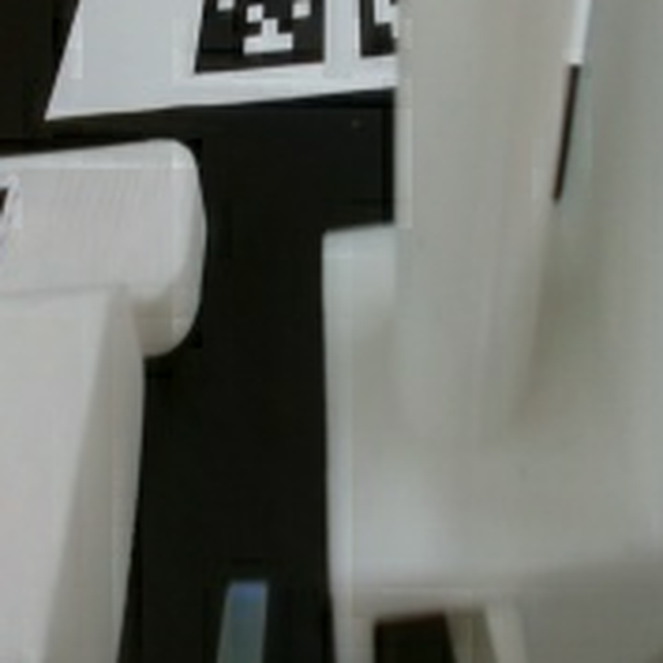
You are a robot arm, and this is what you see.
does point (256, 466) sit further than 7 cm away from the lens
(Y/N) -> Y.
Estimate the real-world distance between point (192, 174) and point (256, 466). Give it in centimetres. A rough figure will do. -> 5 cm.
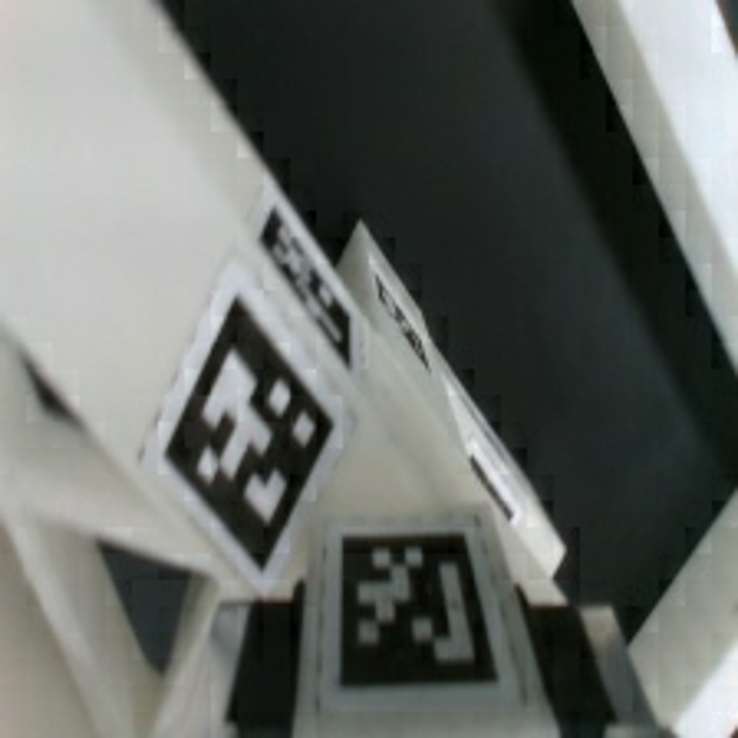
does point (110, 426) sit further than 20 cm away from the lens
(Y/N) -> N.
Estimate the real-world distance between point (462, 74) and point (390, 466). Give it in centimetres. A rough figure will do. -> 10 cm.
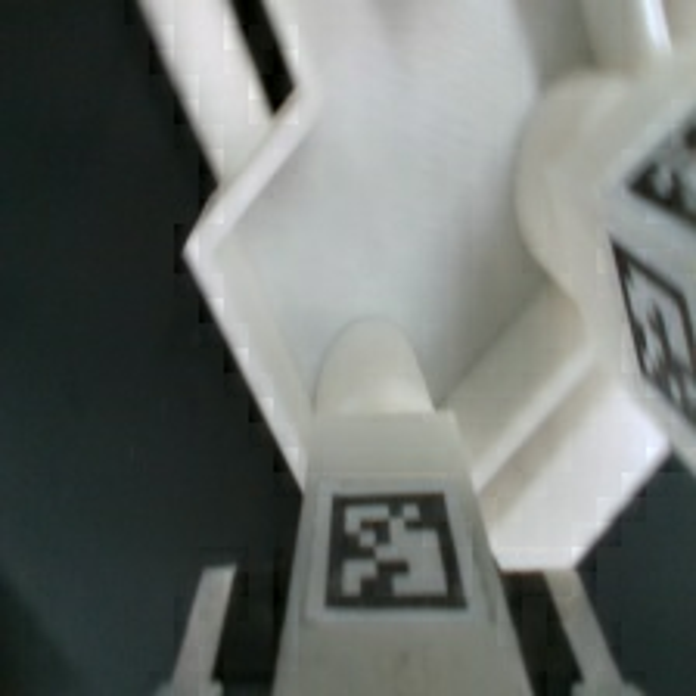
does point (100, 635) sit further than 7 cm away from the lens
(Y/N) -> Y.
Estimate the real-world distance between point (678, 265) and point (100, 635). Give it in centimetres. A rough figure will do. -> 16 cm.
